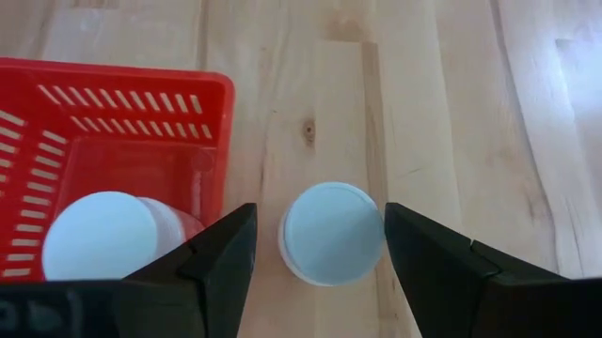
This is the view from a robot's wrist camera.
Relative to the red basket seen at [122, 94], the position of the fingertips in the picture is lower.
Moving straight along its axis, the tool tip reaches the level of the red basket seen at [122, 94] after 5.2 cm.
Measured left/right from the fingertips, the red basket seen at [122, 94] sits 9.5 cm left.
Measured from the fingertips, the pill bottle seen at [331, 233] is 0.6 cm away.
